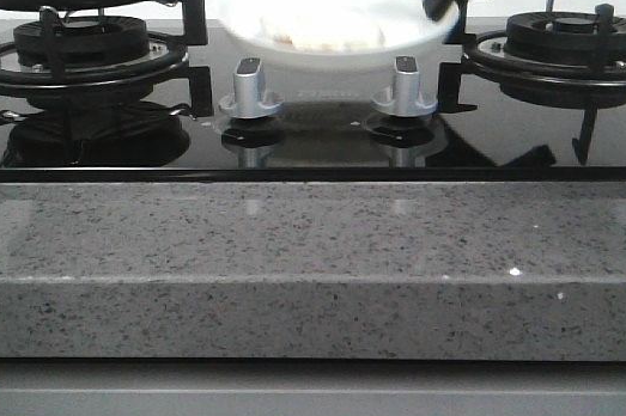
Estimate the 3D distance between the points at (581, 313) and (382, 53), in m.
0.21
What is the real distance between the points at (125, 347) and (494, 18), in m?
0.69
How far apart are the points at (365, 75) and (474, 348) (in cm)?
60.7
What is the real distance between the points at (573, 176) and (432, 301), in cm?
12.7
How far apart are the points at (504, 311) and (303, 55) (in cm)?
22.0
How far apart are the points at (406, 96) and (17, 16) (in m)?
0.66
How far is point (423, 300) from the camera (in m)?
0.23
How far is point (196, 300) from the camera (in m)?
0.24
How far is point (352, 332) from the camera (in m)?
0.24
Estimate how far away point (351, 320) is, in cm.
23.9
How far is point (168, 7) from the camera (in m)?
0.79
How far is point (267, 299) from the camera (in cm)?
23.6
